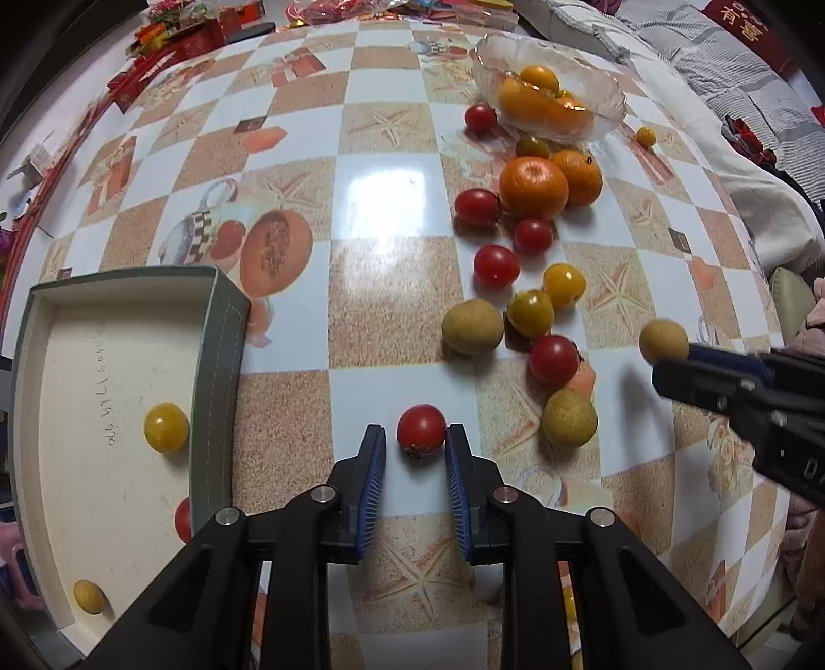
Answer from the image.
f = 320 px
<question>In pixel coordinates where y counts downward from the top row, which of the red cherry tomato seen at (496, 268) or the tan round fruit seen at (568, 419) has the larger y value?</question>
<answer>The tan round fruit</answer>
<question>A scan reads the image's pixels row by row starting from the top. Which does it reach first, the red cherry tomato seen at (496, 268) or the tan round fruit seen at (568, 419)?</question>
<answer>The red cherry tomato</answer>
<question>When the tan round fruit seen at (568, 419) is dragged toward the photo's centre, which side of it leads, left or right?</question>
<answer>Left</answer>
